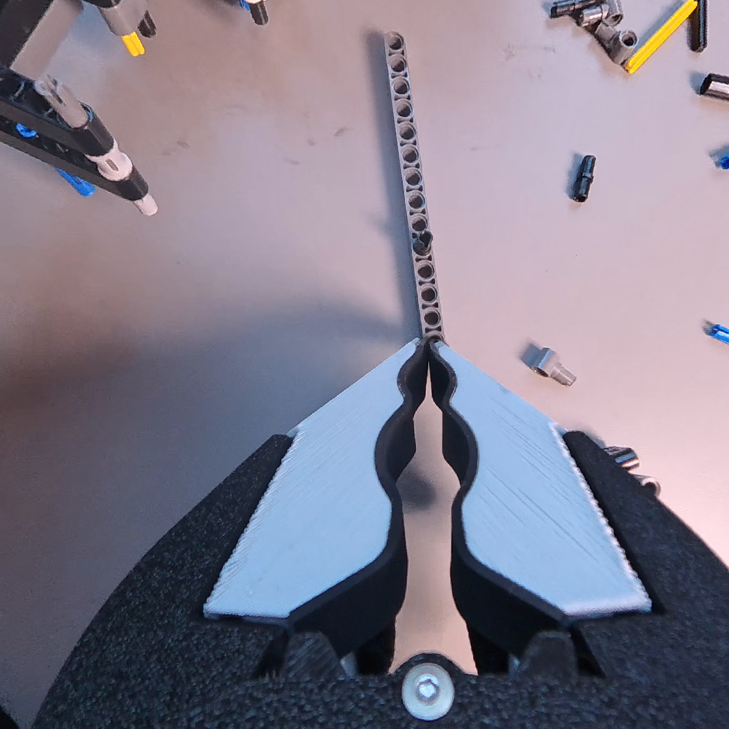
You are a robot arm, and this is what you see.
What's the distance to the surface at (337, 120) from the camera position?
17.3 centimeters

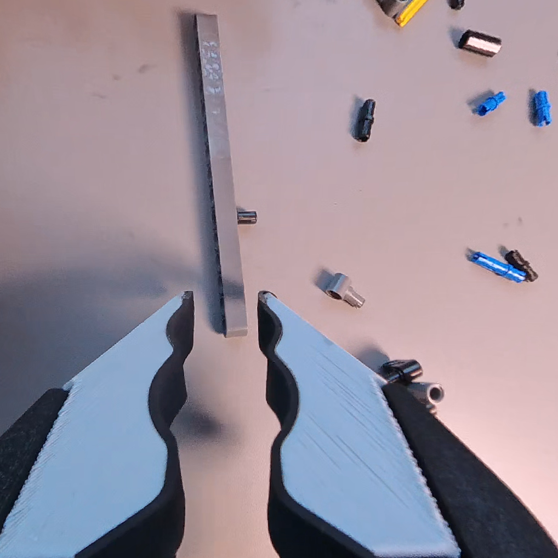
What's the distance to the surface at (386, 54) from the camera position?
20.9 centimeters

